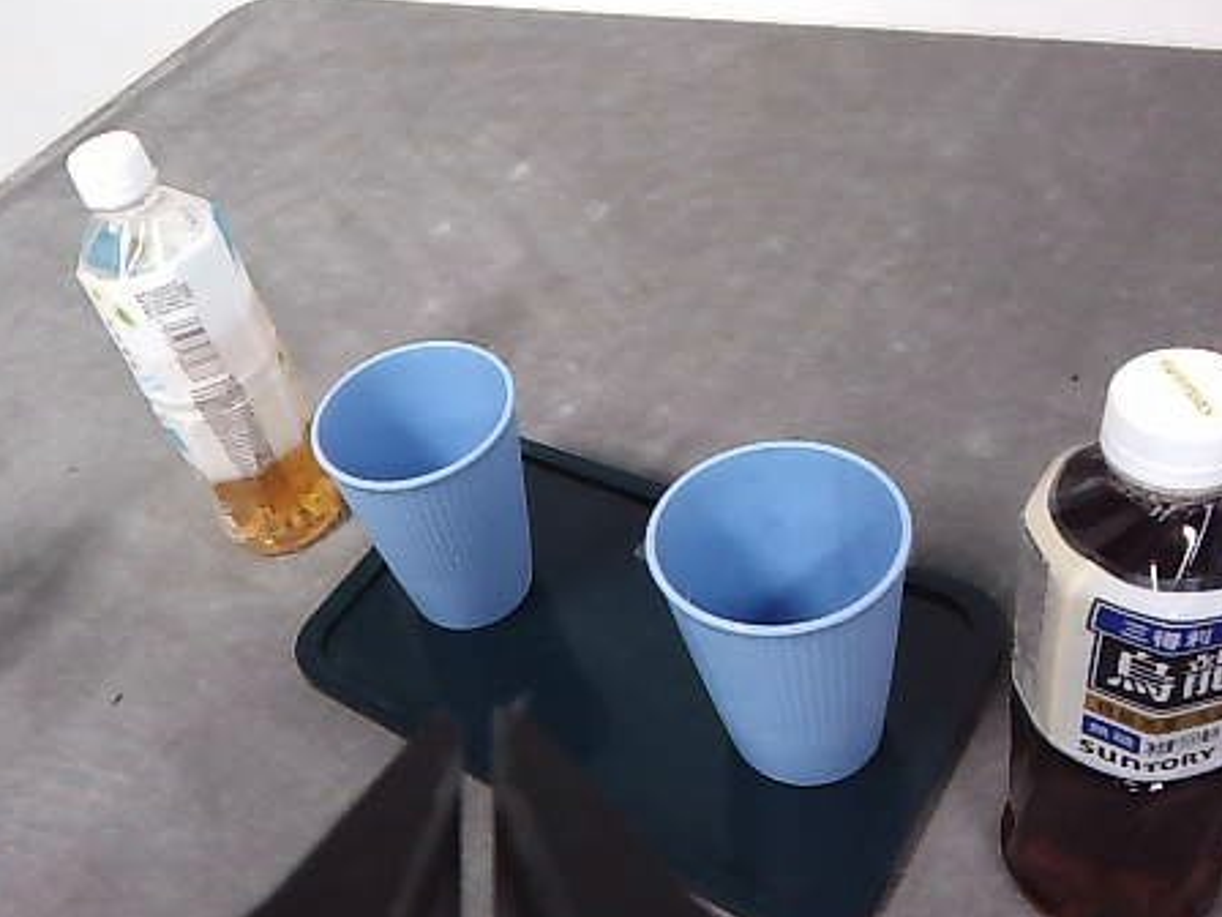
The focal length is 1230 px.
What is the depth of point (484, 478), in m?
0.47
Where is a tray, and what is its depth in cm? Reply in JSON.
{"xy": [806, 863], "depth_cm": 42.5}
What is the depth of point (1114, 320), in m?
0.57
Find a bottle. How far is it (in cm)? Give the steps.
Position in the image: (162, 277)
Edges: (135, 373), (264, 309)
Apparent size = √((264 - 135)² + (373 - 309)²) = 144 px
Real size ≈ 6.0 cm
Depth = focal length · real size / apparent size = 1230 · 6.0 / 144 = 51.2 cm
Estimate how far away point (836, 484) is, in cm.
42.0
